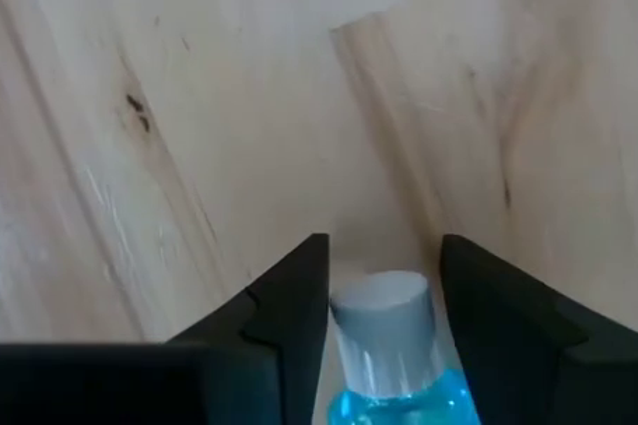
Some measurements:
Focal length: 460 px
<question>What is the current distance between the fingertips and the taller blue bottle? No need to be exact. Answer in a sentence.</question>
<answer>The distance from the fingertips to the taller blue bottle is 3 cm.</answer>
